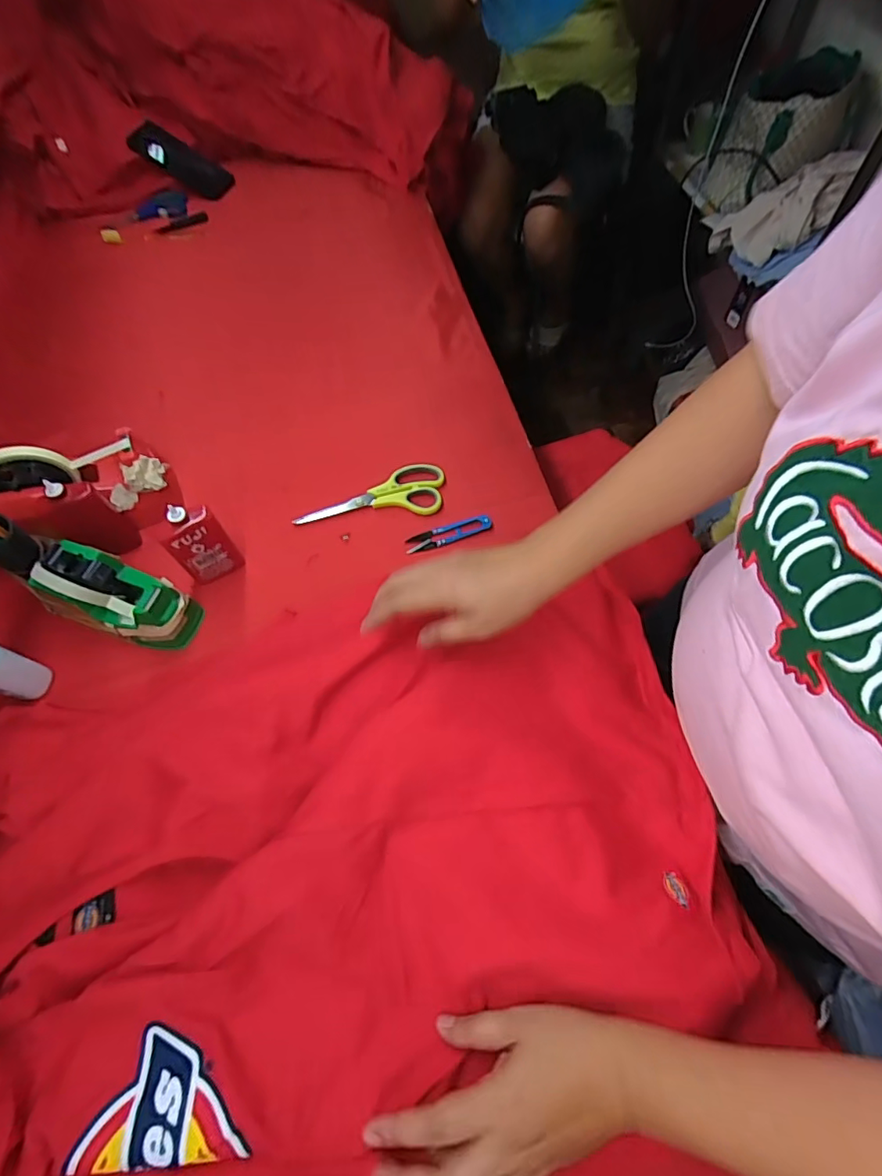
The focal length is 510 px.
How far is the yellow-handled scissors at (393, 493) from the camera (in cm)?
62.3
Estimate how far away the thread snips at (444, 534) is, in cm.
60.5
